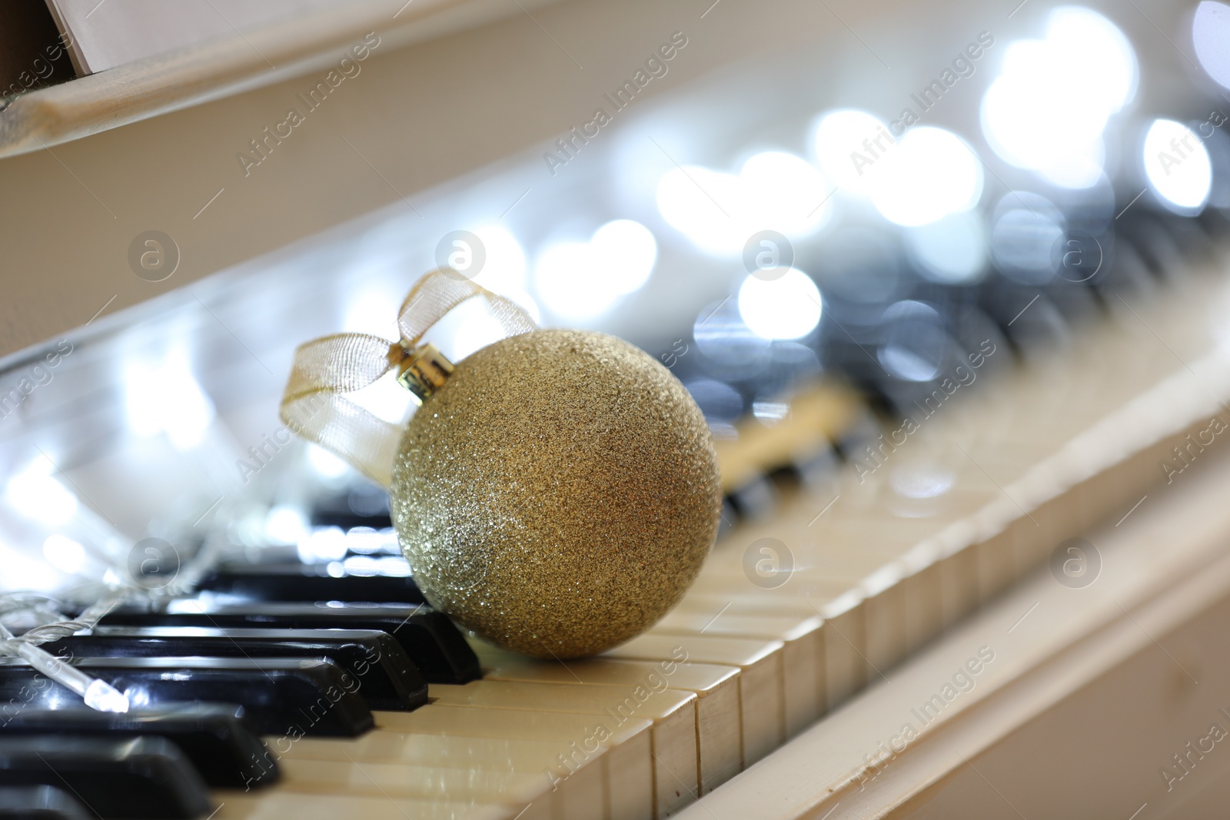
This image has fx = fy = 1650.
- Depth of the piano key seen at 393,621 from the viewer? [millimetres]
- The piano key seen at 393,621 is at a depth of 306 millimetres.
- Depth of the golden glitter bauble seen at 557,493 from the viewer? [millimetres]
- The golden glitter bauble seen at 557,493 is at a depth of 284 millimetres.
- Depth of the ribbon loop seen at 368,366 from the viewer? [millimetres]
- The ribbon loop seen at 368,366 is at a depth of 312 millimetres.
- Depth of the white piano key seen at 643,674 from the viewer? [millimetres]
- The white piano key seen at 643,674 is at a depth of 304 millimetres.
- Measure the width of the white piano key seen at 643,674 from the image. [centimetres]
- The true width of the white piano key seen at 643,674 is 2.5 centimetres.
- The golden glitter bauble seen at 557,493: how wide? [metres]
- The true width of the golden glitter bauble seen at 557,493 is 0.058 metres.
